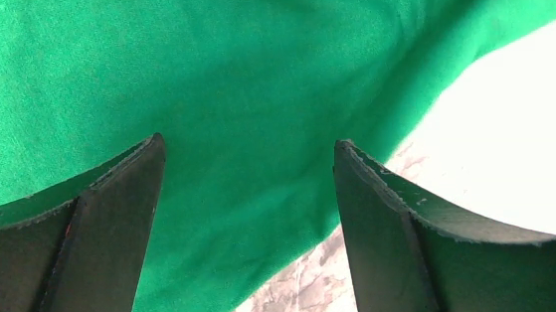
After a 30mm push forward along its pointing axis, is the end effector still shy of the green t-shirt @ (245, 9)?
Yes.
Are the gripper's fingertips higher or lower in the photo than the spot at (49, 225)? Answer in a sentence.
The gripper's fingertips are higher in the photo.
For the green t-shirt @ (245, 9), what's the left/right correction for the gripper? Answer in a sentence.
Lining my fingers up with the green t-shirt @ (245, 9) takes a sideways move of 2mm to the left.
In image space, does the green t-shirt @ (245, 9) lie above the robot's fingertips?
Yes.
